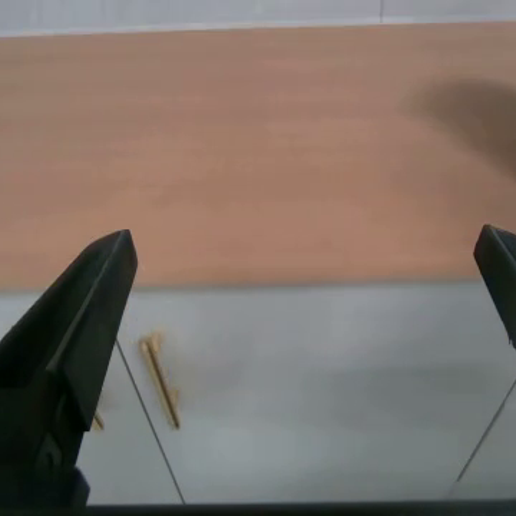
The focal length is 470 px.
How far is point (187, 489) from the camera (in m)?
0.70
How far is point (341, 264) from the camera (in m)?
0.36
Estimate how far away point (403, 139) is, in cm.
51.2
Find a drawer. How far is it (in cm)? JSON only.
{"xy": [340, 380], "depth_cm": 48.7}
